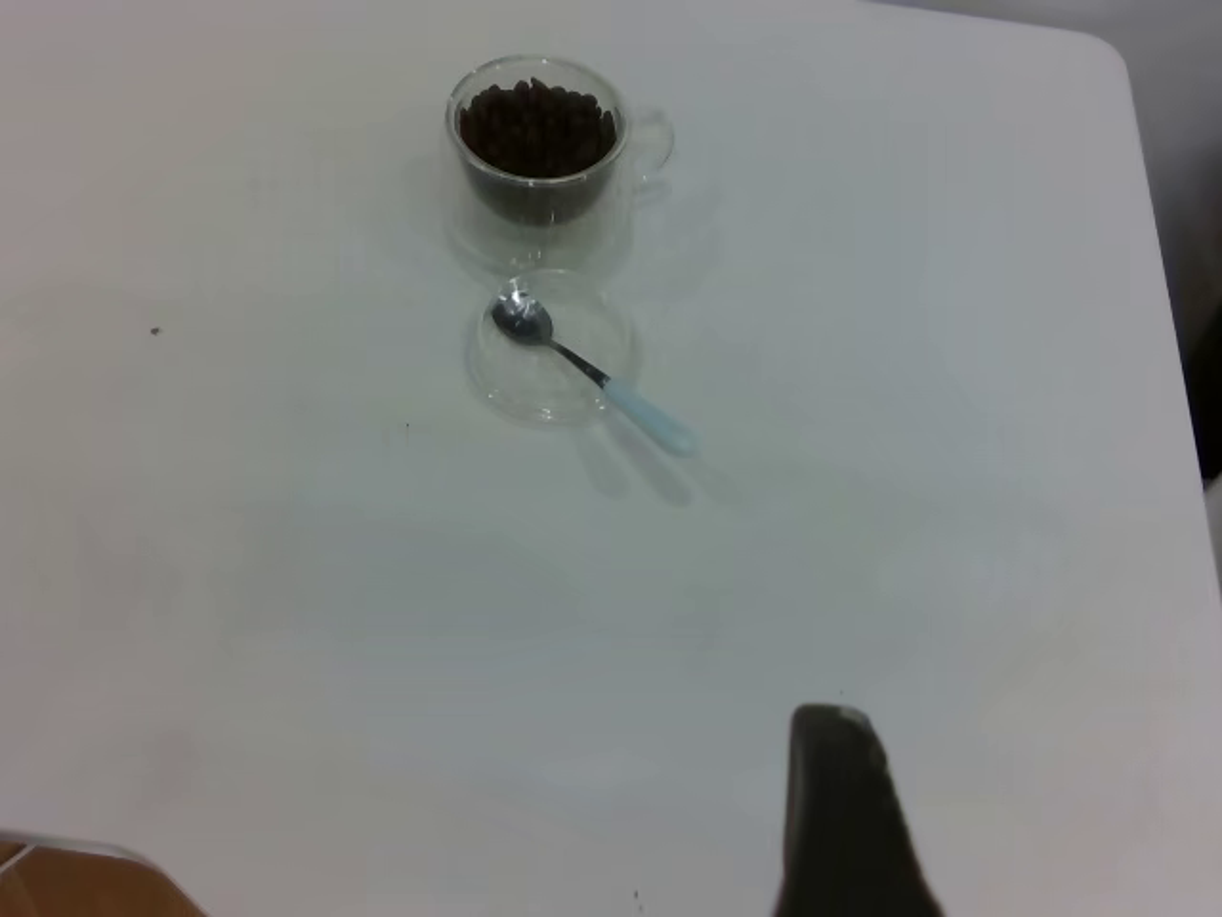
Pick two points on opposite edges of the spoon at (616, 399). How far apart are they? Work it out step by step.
Real span ≈ 12.6 cm
Endpoints: (497, 296), (682, 456)
Span in pixels = sqrt((682 - 497)^2 + (456 - 296)^2) = 245 px
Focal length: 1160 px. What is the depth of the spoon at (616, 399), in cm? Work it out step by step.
Depth = focal length * real span / span in pixels = 1160 * 12.6 / 245 = 59.7 cm
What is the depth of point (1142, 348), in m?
0.594
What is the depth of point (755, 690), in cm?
48.5
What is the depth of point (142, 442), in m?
0.531
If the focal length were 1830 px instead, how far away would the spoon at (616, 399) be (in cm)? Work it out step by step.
Depth = focal length * real span / span in pixels = 1830 * 12.6 / 245 = 94.1 cm
